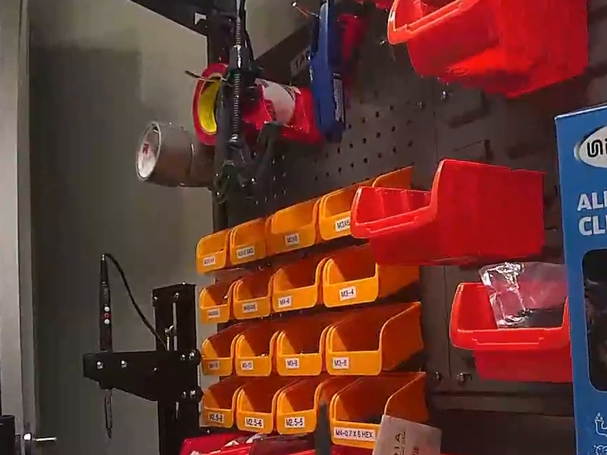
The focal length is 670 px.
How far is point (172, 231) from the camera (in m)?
1.449
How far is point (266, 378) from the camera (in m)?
0.885
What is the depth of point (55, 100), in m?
2.048
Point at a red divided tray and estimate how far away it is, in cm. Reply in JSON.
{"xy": [481, 213], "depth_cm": 54.6}
